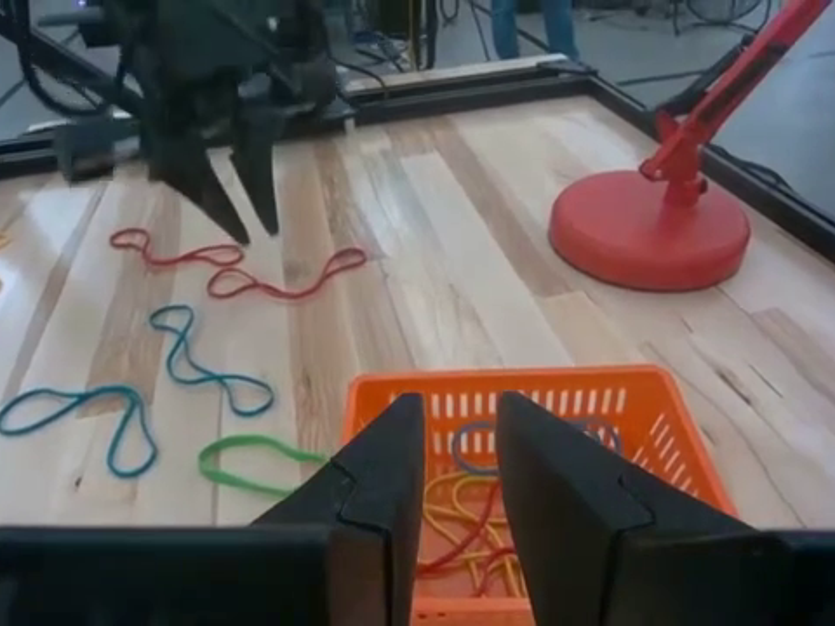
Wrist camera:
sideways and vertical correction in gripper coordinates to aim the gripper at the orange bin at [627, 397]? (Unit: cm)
Go 10 centimetres right and 8 centimetres down.

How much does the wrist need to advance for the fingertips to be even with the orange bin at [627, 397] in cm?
15 centimetres more.

